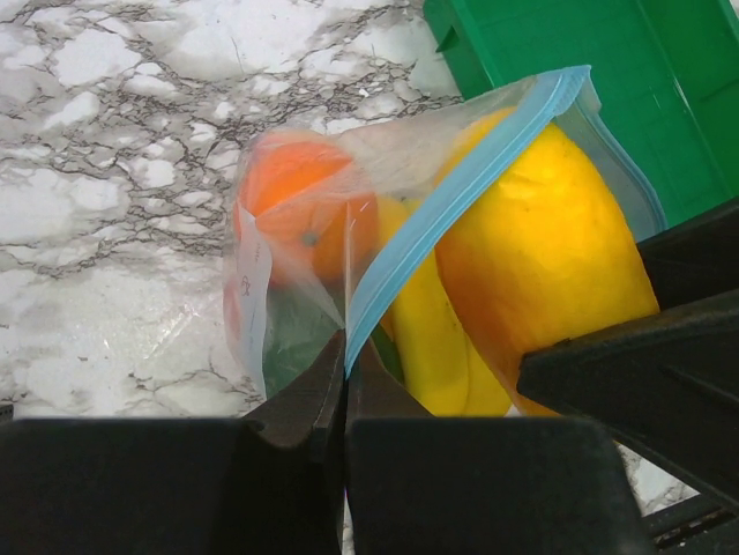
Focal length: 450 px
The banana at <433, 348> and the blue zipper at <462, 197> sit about 120 mm from each other.
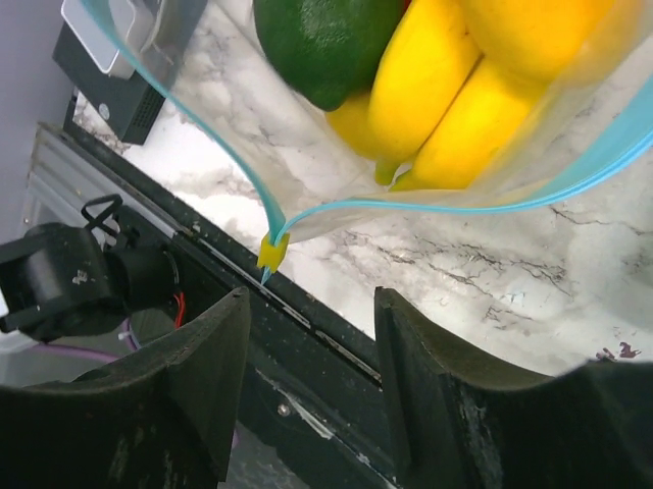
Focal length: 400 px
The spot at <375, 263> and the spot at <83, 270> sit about 225 mm from each other.
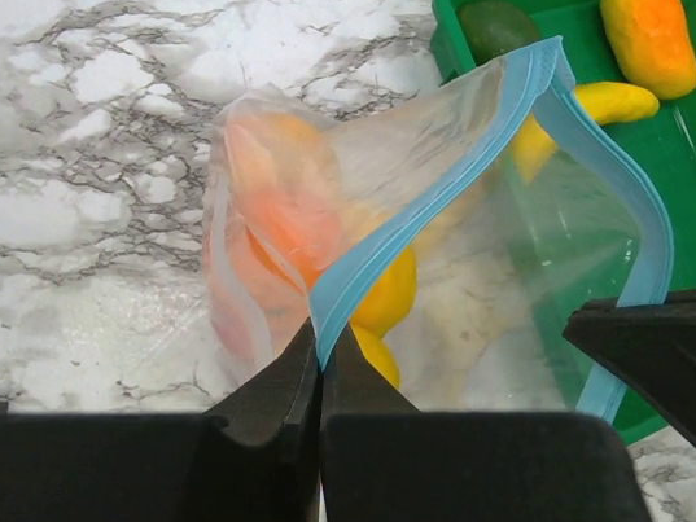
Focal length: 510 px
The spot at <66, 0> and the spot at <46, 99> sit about 83 mm from each other.
